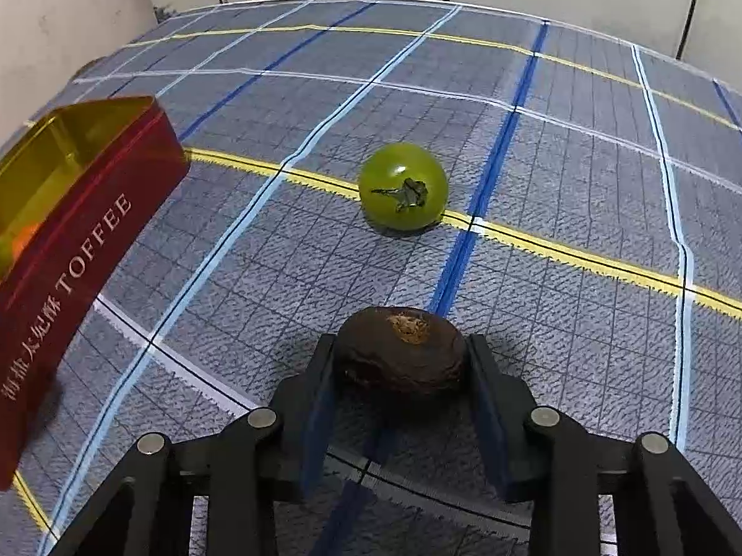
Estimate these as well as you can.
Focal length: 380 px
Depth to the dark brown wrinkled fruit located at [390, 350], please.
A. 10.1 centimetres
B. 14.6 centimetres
A
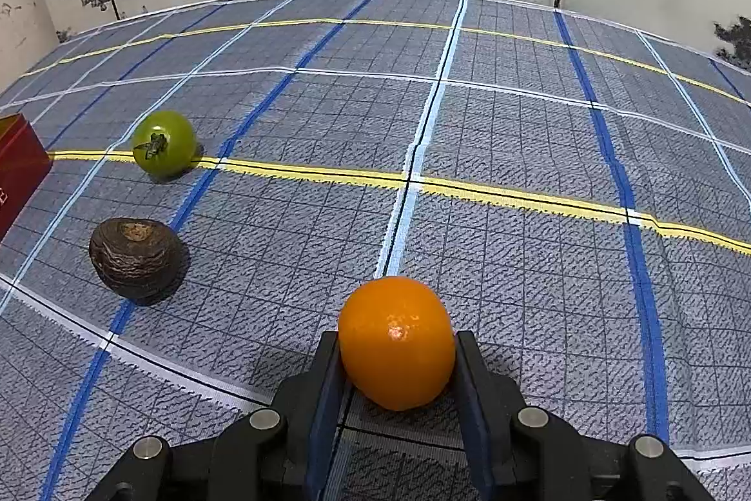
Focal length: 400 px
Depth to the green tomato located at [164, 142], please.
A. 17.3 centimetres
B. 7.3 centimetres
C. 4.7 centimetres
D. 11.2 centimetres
A
